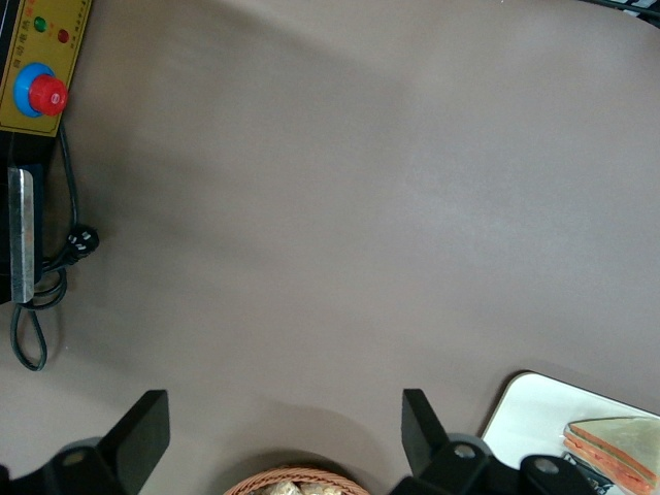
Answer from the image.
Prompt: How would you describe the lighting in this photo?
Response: The lighting is soft and fairly even, with some gentle shadows on the grey surface.

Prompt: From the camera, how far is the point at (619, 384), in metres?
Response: ~0.526 m.

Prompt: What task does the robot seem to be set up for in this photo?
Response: Probably moving food items

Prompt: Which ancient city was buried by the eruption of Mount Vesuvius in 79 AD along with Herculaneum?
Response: Pompeii was buried along with Herculaneum in that eruption.

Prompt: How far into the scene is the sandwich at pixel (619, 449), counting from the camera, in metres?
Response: ~0.486 m.

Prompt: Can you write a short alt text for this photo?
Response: A robot gripper over a grey surface with a sandwich on a white tray, part of a wicker basket, and a yellow control panel with a red button.

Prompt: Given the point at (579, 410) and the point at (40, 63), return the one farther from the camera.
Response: The point at (579, 410).

